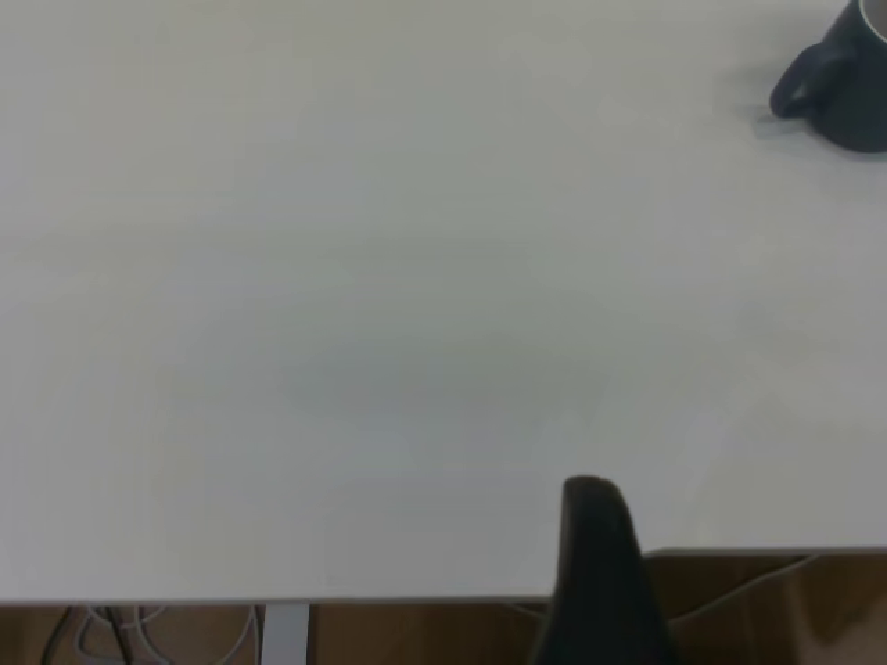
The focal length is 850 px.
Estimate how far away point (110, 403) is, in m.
0.50
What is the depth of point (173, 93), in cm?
60.0
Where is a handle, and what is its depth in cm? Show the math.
Position in the image: (793, 97)
Edges: (775, 115), (837, 44)
Apparent span = sqrt((837 - 775)**2 + (115 - 44)**2) = 94 px
Physical span ~ 5.9 cm
Distance from the camera = focal length * physical span / apparent span = 850 * 5.9 / 94 = 53.4 cm
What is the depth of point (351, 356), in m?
0.52
